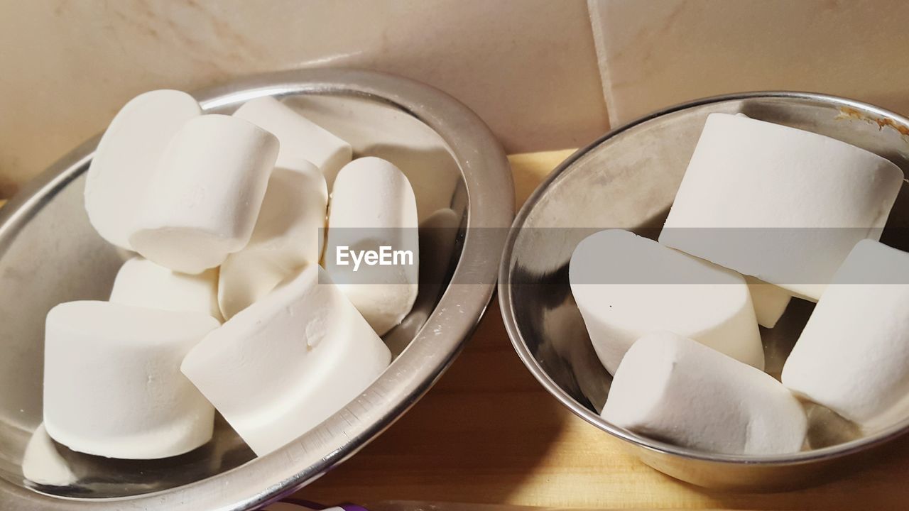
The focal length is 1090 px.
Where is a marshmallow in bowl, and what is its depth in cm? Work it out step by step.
Position in the image: (287, 361)
Endpoints: (213, 403), (363, 319)
Apparent span = √((363 - 213)² + (403 - 319)²) = 172 px
Actual span ≈ 3.8 cm
Depth = focal length × actual span / apparent span = 1090 × 3.8 / 172 = 24.1 cm
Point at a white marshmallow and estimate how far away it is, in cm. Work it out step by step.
Position in the image: (778, 201)
Endpoints: (676, 199), (891, 204)
Apparent span = √((891 - 676)² + (204 - 199)²) = 215 px
Actual span ≈ 4.3 cm
Depth = focal length × actual span / apparent span = 1090 × 4.3 / 215 = 21.8 cm
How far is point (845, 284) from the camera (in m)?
0.210
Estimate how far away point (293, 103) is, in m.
0.294
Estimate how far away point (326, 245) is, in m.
0.263
